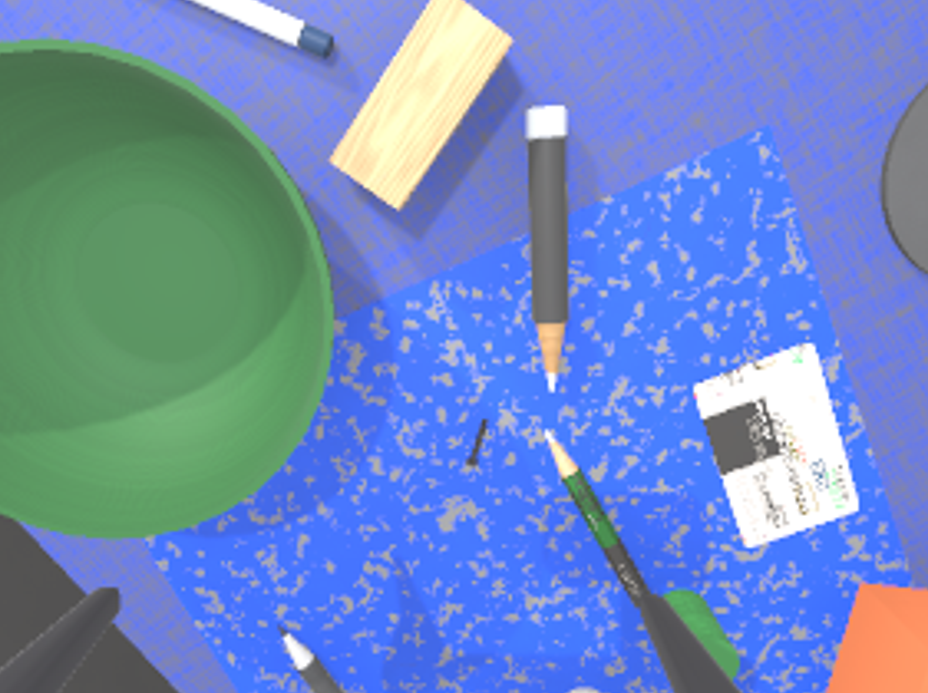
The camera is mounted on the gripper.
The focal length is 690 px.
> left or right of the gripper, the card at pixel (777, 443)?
right
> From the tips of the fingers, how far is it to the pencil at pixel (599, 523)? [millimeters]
199 mm
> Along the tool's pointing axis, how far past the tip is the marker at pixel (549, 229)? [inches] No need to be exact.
6 in
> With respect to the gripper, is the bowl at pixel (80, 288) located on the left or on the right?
left
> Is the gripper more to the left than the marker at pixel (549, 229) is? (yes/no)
yes
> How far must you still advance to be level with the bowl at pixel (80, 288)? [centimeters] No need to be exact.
17 cm
